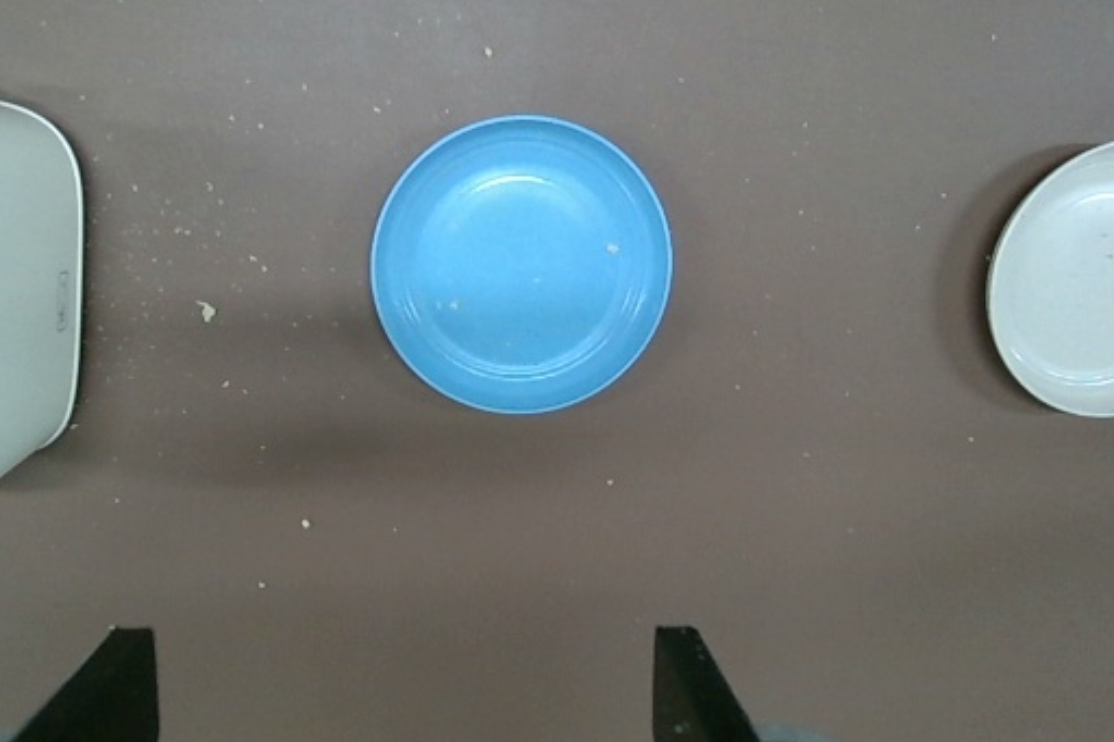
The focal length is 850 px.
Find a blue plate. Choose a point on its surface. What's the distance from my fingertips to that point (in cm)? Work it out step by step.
Where the fingertips would meet: pixel (409, 643), depth ≈ 16.4 cm
Blue plate: pixel (521, 244), depth ≈ 56.9 cm
Ahead = object depth - fingertip depth = 56.9 - 16.4 = 40.5 cm
Right of the fingertips ≈ 5.0 cm
Down from the fingertips ≈ -11.6 cm
Total distance = sqrt(ahead^2 + right^2 + down^2) = sqrt(40.5^2 + 5.0^2 + (-11.6)^2) = 42.4 cm
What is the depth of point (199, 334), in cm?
57.5
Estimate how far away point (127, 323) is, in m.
0.570
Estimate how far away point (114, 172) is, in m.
0.549
